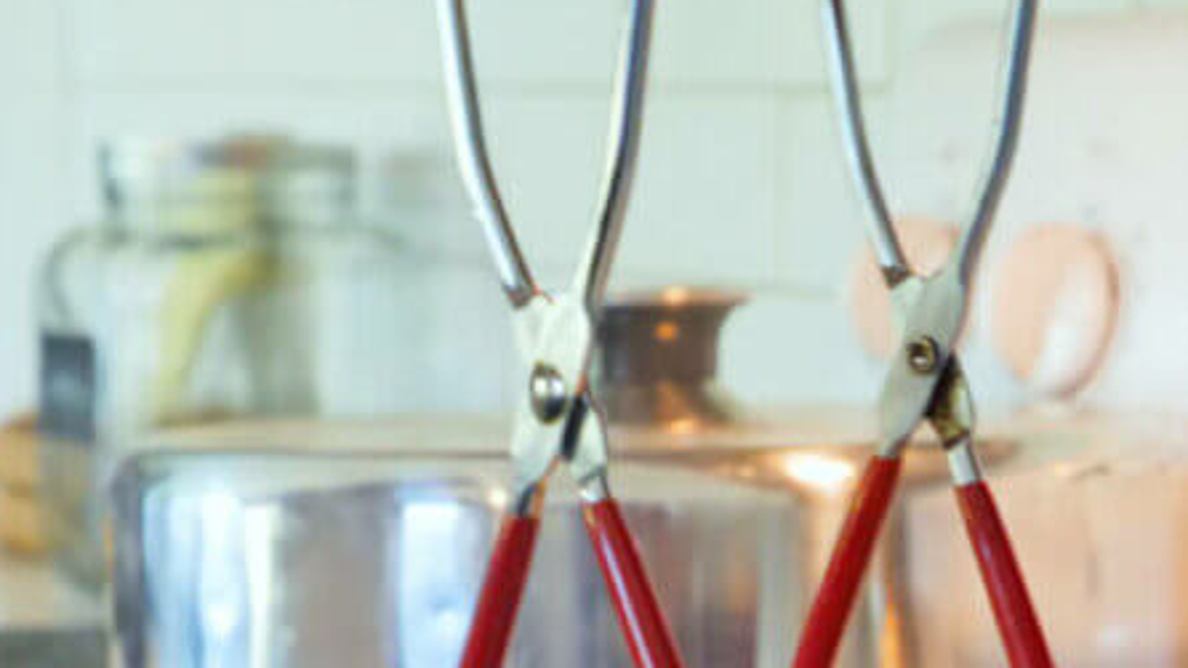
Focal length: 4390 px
From the camera, how far is the steam canner pot located at (720,520)?
It's 1.088m away.
